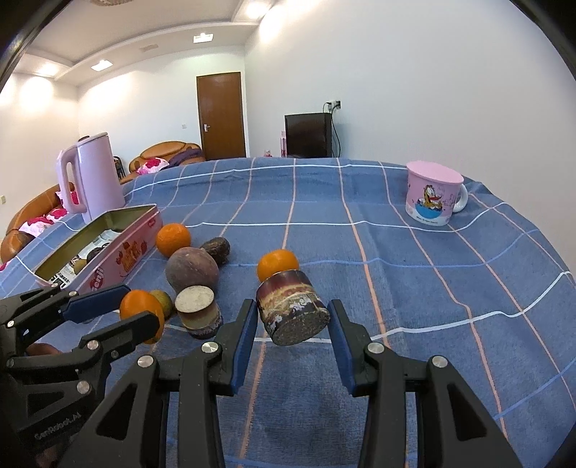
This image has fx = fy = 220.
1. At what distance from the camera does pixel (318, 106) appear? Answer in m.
1.649 meters
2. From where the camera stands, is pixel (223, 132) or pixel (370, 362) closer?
pixel (370, 362)
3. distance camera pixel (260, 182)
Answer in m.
0.415 meters
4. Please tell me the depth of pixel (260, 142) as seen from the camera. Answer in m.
3.330 meters
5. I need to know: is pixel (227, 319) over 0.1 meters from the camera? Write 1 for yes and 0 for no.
1
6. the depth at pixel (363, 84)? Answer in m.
1.098 meters
